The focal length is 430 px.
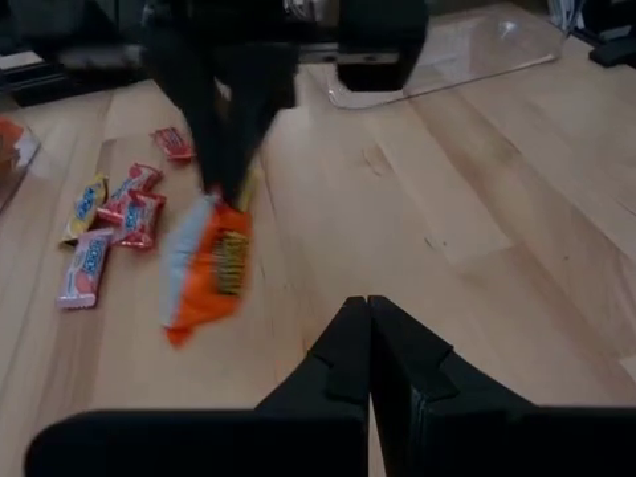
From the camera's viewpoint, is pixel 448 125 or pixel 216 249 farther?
pixel 448 125

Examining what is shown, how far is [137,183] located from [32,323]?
121 mm

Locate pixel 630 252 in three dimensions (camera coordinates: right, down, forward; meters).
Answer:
(0.174, 0.008, 0.236)

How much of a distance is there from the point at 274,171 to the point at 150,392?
0.590ft

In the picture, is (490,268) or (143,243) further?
(143,243)

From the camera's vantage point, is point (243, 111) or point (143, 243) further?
point (143, 243)

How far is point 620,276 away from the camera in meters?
0.23

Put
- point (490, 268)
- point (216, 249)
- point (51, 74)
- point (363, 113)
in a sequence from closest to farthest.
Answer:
1. point (216, 249)
2. point (490, 268)
3. point (363, 113)
4. point (51, 74)

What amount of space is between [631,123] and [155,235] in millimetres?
356

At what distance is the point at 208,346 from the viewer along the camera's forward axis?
22.8 cm

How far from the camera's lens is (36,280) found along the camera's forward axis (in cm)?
28.0

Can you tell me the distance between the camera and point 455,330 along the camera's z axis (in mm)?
216

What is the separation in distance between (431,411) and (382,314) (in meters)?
0.04

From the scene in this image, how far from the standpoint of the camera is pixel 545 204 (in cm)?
27.0

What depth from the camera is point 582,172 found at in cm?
28.6

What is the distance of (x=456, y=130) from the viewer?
0.34m

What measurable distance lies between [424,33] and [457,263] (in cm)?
12.4

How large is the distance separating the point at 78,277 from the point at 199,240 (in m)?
0.13

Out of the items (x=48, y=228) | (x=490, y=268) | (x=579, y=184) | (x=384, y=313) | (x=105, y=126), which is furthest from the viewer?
(x=105, y=126)

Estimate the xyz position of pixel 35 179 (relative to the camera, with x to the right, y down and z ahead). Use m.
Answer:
(-0.242, -0.050, 0.366)

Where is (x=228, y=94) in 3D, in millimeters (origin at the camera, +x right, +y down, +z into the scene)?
(-41, -66, 197)

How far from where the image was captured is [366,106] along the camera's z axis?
0.38 m

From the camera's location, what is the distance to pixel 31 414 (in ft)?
0.70
